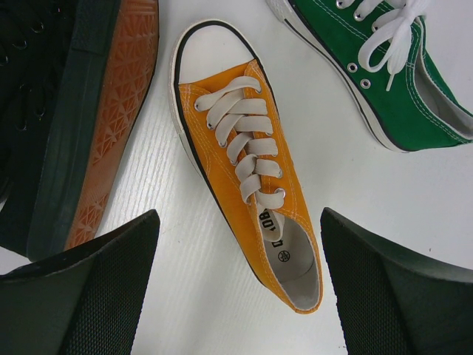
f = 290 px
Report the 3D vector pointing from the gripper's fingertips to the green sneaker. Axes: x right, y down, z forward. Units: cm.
(14.2, -7.4, 8.8)

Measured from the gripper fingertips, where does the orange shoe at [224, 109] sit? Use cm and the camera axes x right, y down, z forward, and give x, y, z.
(-1.1, -7.1, 6.9)

